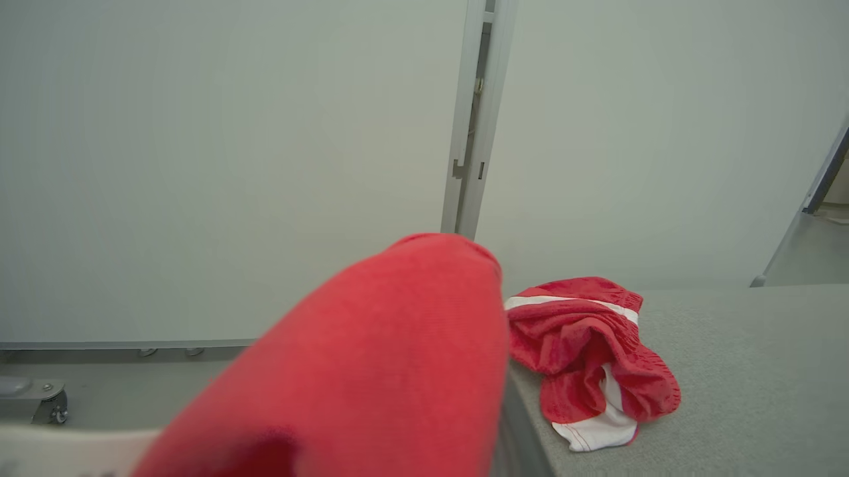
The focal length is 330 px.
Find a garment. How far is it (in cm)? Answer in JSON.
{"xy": [608, 389], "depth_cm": 27.1}
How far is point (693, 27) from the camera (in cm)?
56.8
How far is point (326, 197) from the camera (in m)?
0.602
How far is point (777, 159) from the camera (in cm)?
71.1
